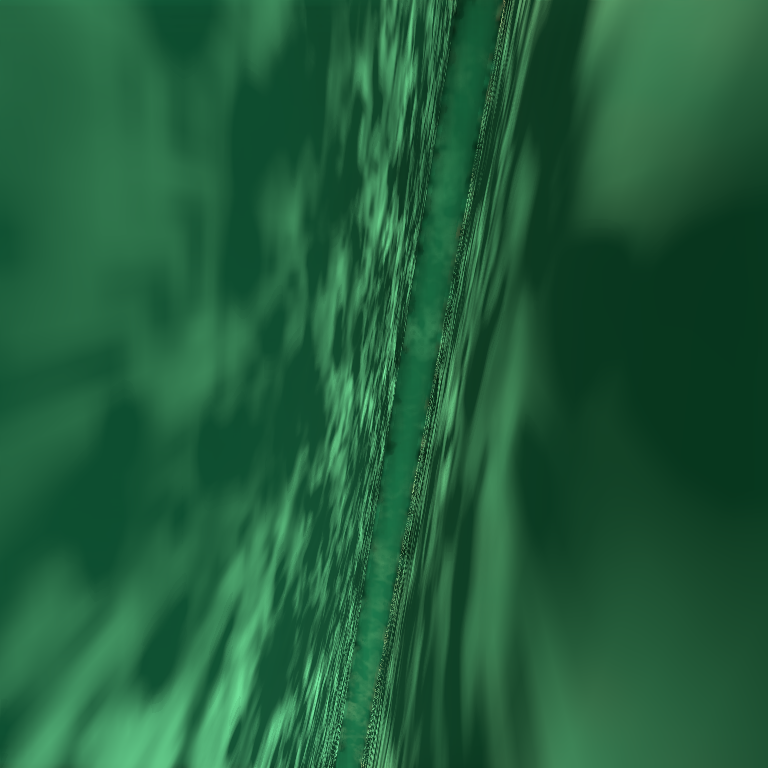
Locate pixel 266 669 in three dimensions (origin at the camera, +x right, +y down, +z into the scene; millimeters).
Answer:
(-64, 156, 247)

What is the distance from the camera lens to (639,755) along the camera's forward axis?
0.02 meters

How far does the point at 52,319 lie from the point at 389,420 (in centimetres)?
82.6

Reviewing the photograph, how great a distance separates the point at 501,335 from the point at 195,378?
7.6cm

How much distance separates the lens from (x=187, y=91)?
0.298ft

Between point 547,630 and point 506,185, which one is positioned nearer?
point 547,630

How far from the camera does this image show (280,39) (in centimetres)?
12.7

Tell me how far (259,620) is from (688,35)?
0.24 meters

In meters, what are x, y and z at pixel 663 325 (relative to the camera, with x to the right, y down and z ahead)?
(0.016, -0.003, 0.025)

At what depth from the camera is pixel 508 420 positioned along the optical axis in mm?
65

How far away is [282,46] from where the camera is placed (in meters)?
0.13

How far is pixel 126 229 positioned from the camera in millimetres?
81

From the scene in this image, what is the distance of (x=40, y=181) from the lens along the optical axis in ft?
0.21

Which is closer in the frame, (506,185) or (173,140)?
(173,140)

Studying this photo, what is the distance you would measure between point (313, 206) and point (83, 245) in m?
0.12

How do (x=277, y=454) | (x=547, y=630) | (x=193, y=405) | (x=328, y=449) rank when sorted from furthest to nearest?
(x=328, y=449) > (x=277, y=454) > (x=193, y=405) > (x=547, y=630)

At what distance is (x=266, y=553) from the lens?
0.21 m

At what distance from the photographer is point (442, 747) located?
0.07 metres

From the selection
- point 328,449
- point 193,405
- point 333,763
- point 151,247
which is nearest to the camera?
point 151,247

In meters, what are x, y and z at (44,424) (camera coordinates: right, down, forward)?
(-0.053, 0.006, 0.071)

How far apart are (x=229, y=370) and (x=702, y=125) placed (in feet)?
0.41

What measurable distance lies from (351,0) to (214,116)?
12.8cm

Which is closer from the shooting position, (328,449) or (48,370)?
(48,370)
